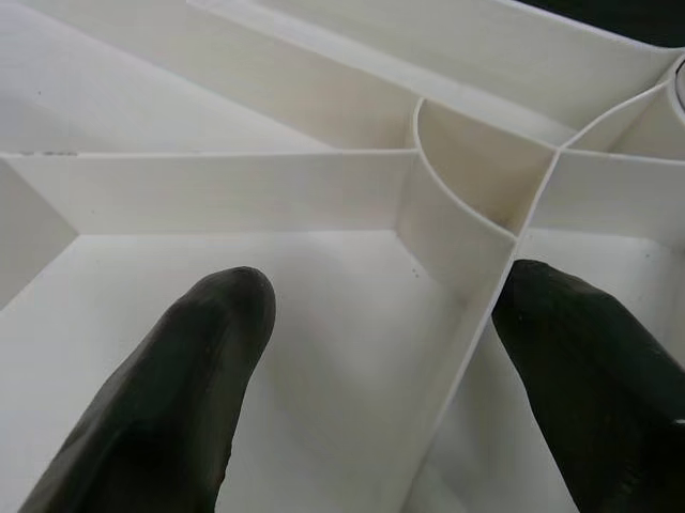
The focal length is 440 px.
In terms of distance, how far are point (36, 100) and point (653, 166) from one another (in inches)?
8.73

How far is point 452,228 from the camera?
11.0cm

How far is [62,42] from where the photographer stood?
195 mm

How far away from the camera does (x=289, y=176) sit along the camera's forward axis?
11.9 centimetres

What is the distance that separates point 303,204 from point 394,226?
0.092 ft

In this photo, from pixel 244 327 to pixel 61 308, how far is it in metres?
0.086

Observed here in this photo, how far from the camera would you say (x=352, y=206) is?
0.126 meters

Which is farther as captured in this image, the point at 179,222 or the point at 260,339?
the point at 179,222

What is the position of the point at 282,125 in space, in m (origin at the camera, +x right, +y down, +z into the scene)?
(-0.024, -0.049, 0.162)

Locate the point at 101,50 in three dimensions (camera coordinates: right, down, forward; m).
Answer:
(-0.110, -0.092, 0.194)

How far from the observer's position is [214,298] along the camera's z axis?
7.6cm

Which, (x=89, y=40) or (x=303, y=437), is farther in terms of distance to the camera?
(x=89, y=40)

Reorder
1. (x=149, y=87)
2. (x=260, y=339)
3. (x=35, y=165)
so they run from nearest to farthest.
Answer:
(x=260, y=339) < (x=35, y=165) < (x=149, y=87)

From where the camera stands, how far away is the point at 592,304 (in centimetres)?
7.0

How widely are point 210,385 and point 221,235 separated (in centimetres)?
8.7

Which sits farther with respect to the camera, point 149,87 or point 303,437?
point 149,87

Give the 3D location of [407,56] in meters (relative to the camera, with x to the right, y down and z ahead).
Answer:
(0.024, -0.076, 0.164)

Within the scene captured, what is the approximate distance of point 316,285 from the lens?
0.128 metres

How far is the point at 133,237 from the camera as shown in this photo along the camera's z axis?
0.472 feet

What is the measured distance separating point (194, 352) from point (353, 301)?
0.067 m

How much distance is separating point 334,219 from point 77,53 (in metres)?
0.153

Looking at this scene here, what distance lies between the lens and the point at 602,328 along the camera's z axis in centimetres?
6.5

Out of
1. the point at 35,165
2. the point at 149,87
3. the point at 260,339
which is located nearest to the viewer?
the point at 260,339
